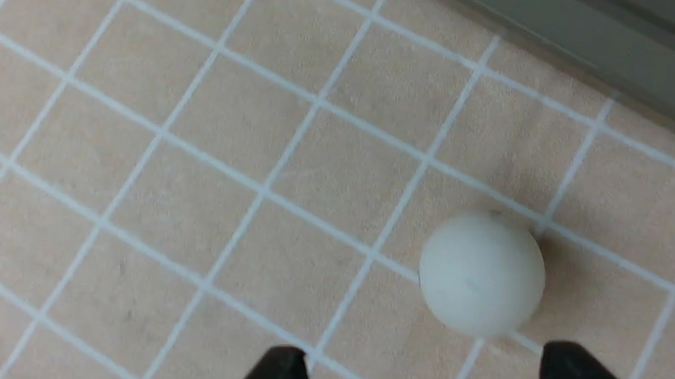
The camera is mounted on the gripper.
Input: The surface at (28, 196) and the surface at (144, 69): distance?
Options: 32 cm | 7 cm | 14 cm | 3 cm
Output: 7 cm
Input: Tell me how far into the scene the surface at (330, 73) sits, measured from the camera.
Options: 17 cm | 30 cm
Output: 30 cm
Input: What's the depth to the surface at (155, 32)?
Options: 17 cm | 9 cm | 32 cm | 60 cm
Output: 32 cm
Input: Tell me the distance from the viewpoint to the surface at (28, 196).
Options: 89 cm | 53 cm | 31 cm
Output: 31 cm
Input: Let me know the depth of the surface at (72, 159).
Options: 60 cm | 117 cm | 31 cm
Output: 31 cm
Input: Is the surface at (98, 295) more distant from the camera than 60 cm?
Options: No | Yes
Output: No
